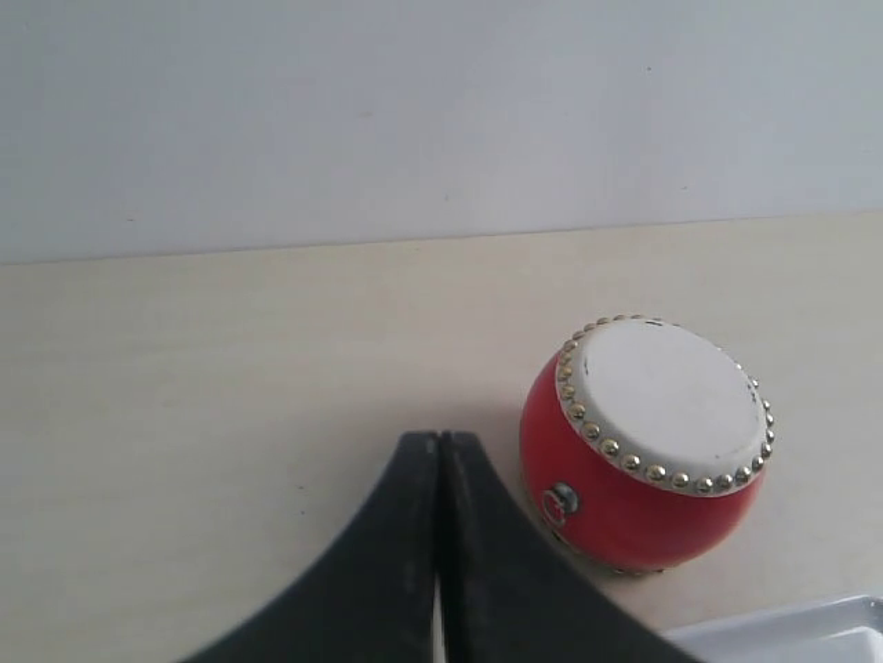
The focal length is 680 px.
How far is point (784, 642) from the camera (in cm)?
40.4
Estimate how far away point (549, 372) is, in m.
0.42
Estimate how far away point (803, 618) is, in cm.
41.4
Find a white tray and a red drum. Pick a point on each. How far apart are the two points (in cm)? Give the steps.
White tray: pixel (842, 631), depth ≈ 41.5 cm
Red drum: pixel (649, 435), depth ≈ 36.6 cm
Offset in the image plane ≈ 18.4 cm
Depth offset = 41.5 - 36.6 = 4.9 cm
Total distance = √(offset in the image plane² + depth offset²) = √(18.4² + 4.9²) = 19.0 cm
